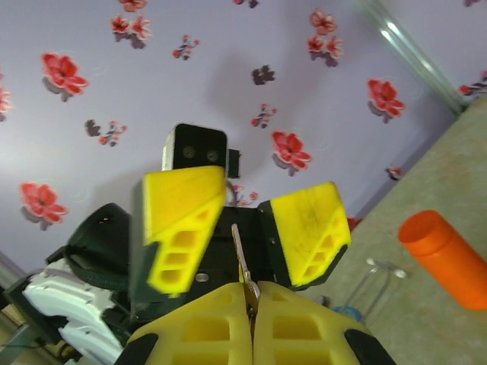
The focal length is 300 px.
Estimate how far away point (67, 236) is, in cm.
68.3
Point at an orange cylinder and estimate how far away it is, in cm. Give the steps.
Location: (442, 251)
Edge pixels: (434, 276), (467, 244)
Size in pixels = sqrt((467 - 434)^2 + (276 - 244)^2) = 46 px
True size: about 4.8 cm
Distance from the camera = focal length * true size / size in pixels = 300 * 4.8 / 46 = 31.3 cm
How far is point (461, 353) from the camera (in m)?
0.30
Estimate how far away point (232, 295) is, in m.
0.08
